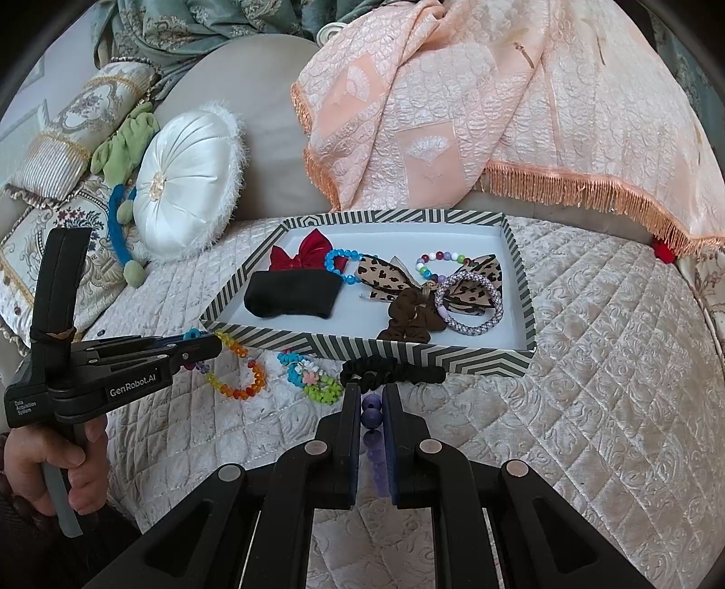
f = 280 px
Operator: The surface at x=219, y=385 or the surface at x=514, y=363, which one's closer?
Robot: The surface at x=514, y=363.
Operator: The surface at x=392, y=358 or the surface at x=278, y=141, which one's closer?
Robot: The surface at x=392, y=358.
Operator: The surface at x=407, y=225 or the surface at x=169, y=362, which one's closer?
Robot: The surface at x=169, y=362.
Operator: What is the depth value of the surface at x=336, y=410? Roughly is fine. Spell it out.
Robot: Two hundred twelve millimetres.
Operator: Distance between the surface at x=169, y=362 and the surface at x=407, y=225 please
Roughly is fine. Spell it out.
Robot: Three hundred thirty-four millimetres.
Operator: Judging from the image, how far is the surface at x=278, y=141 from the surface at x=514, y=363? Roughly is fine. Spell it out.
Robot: Five hundred seventy-eight millimetres.
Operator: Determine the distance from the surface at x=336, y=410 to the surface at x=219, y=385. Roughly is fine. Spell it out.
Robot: One hundred twenty-eight millimetres.
